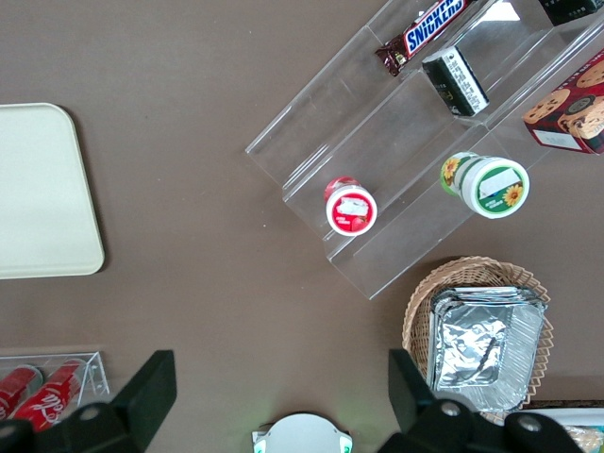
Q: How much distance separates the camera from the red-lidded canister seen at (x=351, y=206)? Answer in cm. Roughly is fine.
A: 39 centimetres.
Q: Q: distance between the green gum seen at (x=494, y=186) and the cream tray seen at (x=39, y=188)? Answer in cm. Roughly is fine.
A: 62 centimetres.
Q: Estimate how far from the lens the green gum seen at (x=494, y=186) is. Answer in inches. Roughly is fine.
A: 13 inches.
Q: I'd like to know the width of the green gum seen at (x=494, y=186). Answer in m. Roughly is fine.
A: 0.05 metres.
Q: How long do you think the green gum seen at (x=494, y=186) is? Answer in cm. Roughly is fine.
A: 9 centimetres.
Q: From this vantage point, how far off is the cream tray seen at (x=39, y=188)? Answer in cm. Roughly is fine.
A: 55 centimetres.
